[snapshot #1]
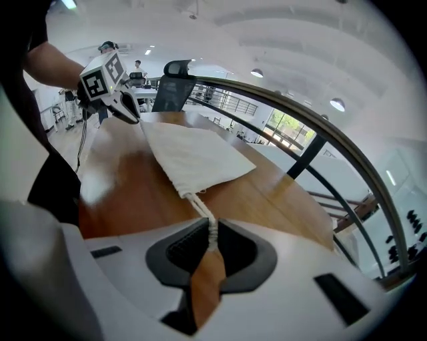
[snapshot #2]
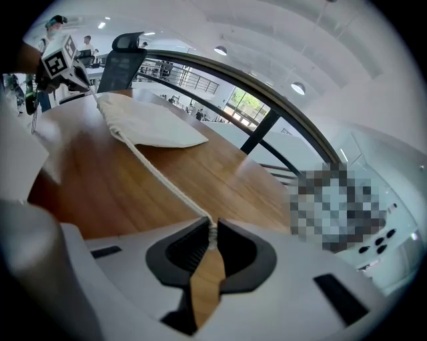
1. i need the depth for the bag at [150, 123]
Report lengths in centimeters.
Somewhere near 25 centimetres.
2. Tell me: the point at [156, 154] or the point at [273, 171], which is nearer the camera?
The point at [156, 154], it seems.
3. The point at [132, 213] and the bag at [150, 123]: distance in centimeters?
Looks like 24 centimetres.
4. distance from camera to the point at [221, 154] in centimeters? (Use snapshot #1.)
The camera is 30 centimetres from the point at [221, 154].
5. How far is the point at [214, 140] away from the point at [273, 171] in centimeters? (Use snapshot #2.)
approx 217 centimetres
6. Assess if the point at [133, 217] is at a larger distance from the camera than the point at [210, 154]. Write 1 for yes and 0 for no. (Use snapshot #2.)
0
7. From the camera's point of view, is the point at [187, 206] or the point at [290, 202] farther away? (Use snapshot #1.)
The point at [290, 202].
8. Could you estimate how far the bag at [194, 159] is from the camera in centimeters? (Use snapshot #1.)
Close to 23 centimetres.
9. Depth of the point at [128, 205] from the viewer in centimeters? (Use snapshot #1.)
The point at [128, 205] sits about 14 centimetres away.
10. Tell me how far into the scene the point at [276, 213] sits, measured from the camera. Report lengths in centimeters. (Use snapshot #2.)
Close to 25 centimetres.
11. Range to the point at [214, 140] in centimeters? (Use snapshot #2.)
35 centimetres or so.
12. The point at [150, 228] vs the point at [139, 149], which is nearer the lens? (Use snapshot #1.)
I'd say the point at [150, 228].
